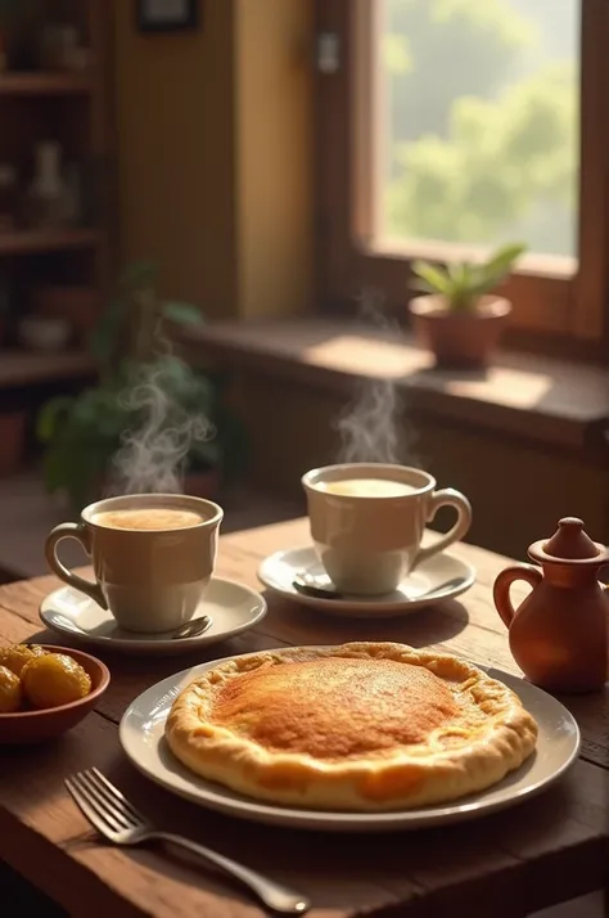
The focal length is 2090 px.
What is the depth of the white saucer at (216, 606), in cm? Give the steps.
Endpoints: (41, 620), (267, 607)
True size ≈ 15.1 cm
Size in the image = √((267 − 41)² + (620 − 607)²) = 226 px
Distance = focal length × true size ÷ size in the image = 2090 × 15.1 ÷ 226 = 139.6 cm
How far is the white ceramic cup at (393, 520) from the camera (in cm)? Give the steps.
Endpoints: (308, 516), (472, 516)
True size ≈ 11.3 cm
Size in the image = 472 − 308 = 164 px
Distance = focal length × true size ÷ size in the image = 2090 × 11.3 ÷ 164 = 144.0 cm
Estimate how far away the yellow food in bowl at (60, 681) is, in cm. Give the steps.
Endpoints: (20, 680), (91, 680)
True size ≈ 4.1 cm
Size in the image = 91 − 20 = 71 px
Distance = focal length × true size ÷ size in the image = 2090 × 4.1 ÷ 71 = 120.7 cm
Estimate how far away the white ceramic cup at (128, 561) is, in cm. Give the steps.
Endpoints: (45, 554), (216, 554)
True size ≈ 11.1 cm
Size in the image = 216 − 45 = 171 px
Distance = focal length × true size ÷ size in the image = 2090 × 11.1 ÷ 171 = 135.7 cm
